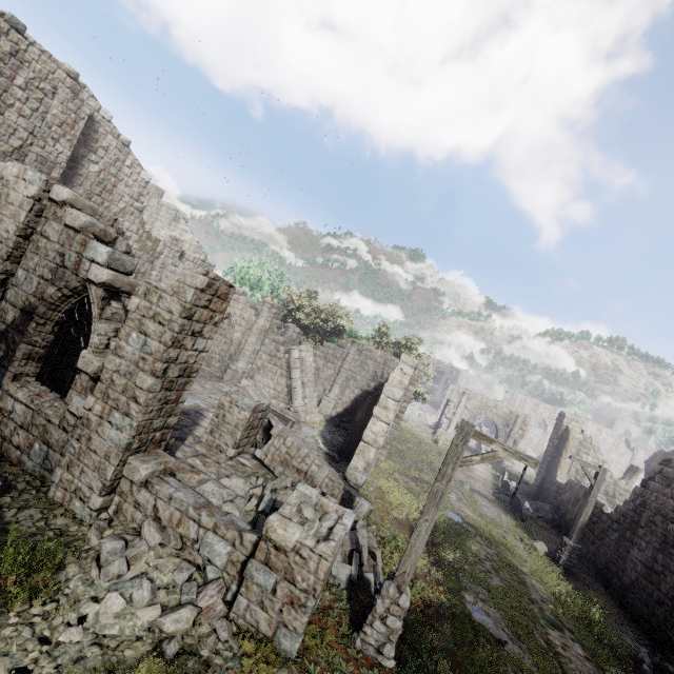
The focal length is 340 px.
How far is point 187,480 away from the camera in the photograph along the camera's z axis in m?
9.38

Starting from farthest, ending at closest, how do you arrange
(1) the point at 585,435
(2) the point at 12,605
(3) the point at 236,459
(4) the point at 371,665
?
(1) the point at 585,435 → (3) the point at 236,459 → (4) the point at 371,665 → (2) the point at 12,605

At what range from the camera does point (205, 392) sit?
59.2 ft

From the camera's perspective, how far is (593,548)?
17.0 m

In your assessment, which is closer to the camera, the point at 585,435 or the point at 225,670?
the point at 225,670

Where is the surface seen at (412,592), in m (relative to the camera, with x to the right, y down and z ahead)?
(1.95, 6.61, 8.73)

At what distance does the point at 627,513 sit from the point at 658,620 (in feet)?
15.0

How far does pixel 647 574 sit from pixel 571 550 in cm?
248

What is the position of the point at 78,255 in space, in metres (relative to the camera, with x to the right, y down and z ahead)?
(-6.32, -1.99, 8.23)

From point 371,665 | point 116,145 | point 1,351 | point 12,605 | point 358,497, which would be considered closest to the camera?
point 12,605

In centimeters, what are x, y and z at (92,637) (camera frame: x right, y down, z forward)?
(-352, 433, 485)

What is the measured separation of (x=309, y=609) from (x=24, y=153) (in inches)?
858

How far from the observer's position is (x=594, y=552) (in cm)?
1681

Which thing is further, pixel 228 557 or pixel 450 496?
pixel 450 496

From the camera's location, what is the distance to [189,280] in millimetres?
7039

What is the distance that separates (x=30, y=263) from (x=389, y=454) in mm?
19071

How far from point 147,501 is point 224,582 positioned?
2305mm

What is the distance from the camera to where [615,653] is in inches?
399

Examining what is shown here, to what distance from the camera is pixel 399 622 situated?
6.39m

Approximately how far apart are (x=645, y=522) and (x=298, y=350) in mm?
18659

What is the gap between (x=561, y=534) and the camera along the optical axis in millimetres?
20016

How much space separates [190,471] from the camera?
390 inches

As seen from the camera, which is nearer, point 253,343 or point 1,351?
point 1,351
